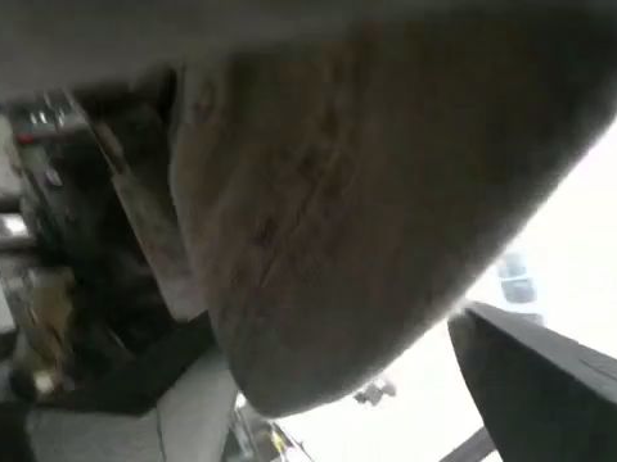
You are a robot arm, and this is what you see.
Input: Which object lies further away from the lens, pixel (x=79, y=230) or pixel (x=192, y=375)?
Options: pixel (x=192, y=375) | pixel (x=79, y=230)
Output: pixel (x=79, y=230)
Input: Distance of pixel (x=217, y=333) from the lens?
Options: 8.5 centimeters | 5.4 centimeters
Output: 8.5 centimeters
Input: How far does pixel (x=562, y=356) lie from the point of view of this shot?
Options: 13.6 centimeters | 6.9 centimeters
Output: 6.9 centimeters
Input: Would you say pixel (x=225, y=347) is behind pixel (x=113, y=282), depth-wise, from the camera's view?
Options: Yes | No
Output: No
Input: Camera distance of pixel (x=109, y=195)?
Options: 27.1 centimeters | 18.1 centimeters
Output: 18.1 centimeters
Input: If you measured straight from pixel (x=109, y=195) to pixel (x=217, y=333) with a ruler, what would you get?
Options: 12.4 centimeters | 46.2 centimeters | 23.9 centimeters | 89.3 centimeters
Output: 12.4 centimeters
